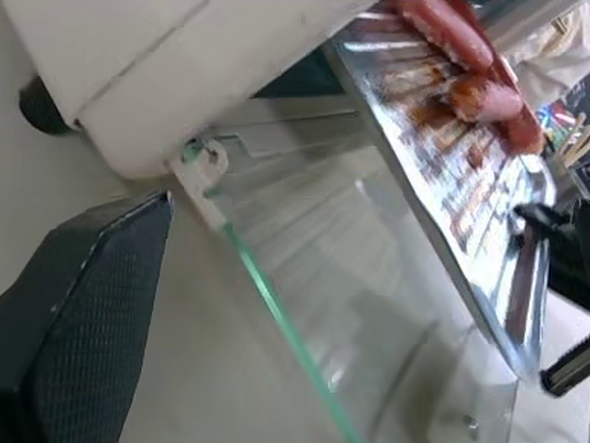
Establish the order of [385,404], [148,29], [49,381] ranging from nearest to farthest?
[49,381] → [148,29] → [385,404]

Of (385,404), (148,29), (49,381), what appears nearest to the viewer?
(49,381)

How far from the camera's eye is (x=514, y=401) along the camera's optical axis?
1.135ft

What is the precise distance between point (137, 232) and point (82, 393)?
0.082ft

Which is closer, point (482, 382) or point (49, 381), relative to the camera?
point (49, 381)

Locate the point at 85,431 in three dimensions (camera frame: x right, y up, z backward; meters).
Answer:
(-0.024, -0.024, -0.072)

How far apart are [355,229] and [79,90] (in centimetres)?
16.4

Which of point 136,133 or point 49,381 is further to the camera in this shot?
point 136,133

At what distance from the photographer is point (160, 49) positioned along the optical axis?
0.15 meters

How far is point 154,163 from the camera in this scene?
0.546 feet

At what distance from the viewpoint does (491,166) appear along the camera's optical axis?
26.9cm

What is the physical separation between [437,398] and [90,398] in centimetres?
23.2

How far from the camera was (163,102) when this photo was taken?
0.506 ft

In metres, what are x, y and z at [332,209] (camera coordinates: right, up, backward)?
(0.018, 0.006, -0.289)

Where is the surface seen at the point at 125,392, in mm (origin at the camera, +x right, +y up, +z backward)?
(-23, -23, -85)

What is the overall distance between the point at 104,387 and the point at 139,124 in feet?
0.32

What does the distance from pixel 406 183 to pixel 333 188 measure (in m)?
0.14

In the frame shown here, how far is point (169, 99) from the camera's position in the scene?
0.15 m

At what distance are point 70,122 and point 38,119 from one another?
12 mm

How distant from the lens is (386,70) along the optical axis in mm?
208

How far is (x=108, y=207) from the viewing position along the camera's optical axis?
0.09 m

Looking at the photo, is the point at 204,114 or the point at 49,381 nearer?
the point at 49,381

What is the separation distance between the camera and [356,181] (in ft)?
1.06
